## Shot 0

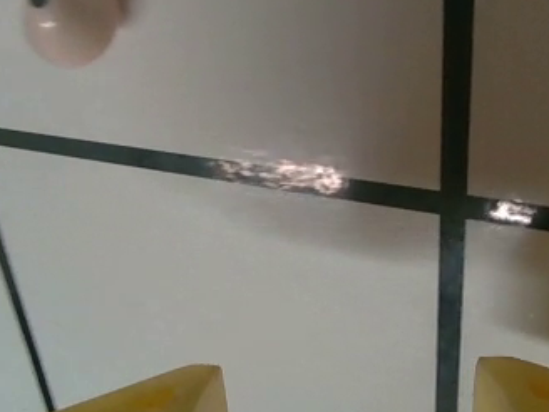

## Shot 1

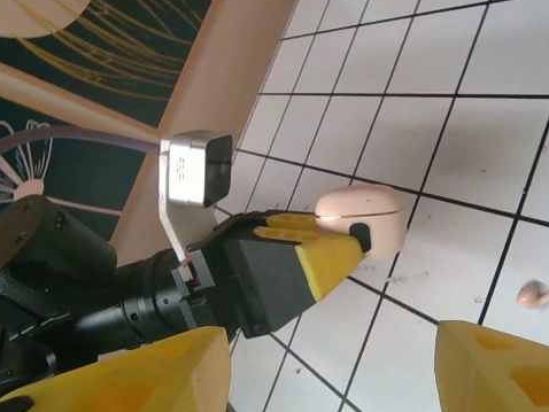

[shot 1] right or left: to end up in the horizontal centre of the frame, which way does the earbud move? left
